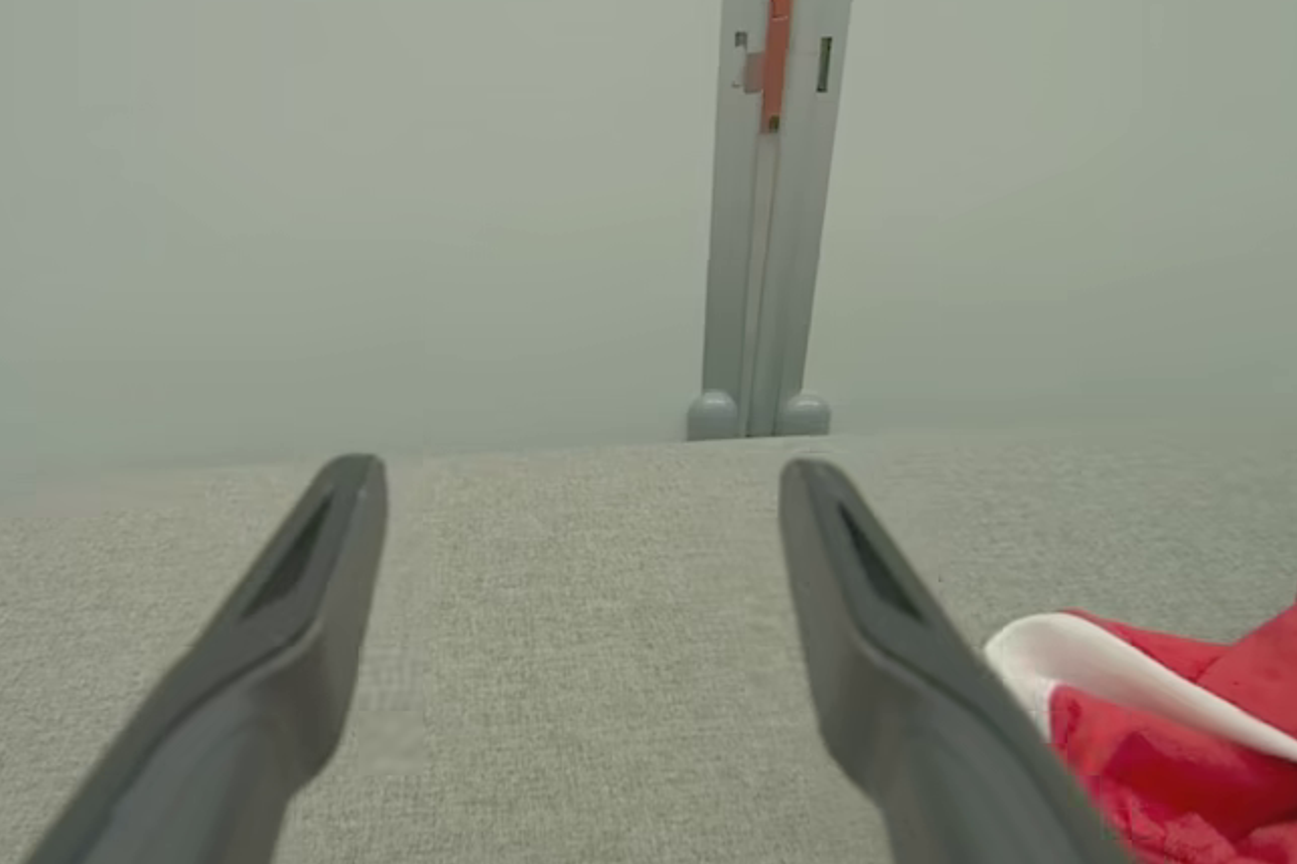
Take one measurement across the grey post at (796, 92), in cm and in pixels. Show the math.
True size: about 7.9 cm
Opposite edges: (718, 87), (839, 96)
Apparent size = sqrt((839 - 718)^2 + (96 - 87)^2) = 121 px
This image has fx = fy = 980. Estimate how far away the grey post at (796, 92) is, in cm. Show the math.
Distance = focal length * true size / apparent size = 980 * 7.9 / 121 = 64.0 cm
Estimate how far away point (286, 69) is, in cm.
62.1
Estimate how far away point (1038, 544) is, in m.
0.35
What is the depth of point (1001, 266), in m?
0.71
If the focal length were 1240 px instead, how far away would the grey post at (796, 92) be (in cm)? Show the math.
Distance = focal length * true size / apparent size = 1240 * 7.9 / 121 = 81.0 cm
